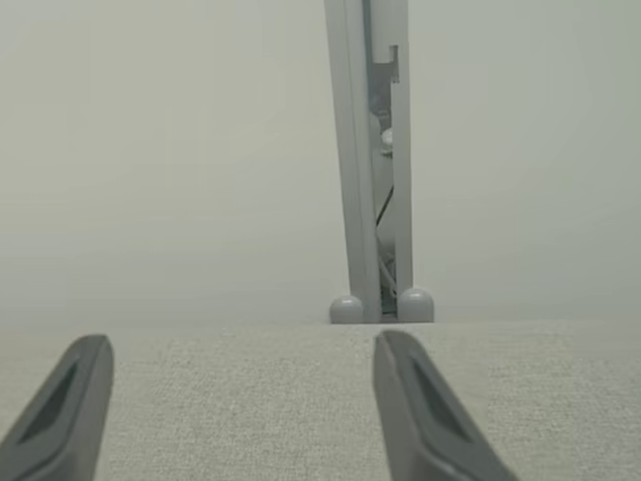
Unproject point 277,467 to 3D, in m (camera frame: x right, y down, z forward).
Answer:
(-0.021, 0.107, 0.298)

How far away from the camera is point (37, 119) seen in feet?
2.220

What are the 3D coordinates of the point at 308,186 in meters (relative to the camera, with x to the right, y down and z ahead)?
(-0.015, -0.057, 0.696)

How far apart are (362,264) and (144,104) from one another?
29.2cm

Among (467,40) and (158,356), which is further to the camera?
(467,40)

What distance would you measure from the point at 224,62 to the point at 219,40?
2.1cm

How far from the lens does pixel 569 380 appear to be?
1.178 ft

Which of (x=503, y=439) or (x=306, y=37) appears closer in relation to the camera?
(x=503, y=439)

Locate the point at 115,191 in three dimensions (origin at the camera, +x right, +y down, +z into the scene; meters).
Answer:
(-0.230, -0.055, 0.704)

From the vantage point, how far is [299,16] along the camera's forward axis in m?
0.634

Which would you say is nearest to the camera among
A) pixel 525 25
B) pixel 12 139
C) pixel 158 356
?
pixel 158 356

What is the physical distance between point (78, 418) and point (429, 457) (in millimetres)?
46

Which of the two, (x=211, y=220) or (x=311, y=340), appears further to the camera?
(x=211, y=220)

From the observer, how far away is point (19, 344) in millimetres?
455

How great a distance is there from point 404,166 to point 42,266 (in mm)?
434

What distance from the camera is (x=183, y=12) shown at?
0.635 meters

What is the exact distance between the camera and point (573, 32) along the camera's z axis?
62.8 cm

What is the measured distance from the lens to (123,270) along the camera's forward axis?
740 millimetres

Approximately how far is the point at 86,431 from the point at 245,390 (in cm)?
28.4

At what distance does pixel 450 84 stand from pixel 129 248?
384 mm

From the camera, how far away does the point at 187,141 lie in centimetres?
68.1

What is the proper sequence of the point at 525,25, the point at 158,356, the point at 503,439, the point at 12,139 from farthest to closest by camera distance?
the point at 12,139 > the point at 525,25 > the point at 158,356 > the point at 503,439

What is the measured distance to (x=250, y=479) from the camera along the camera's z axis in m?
0.290
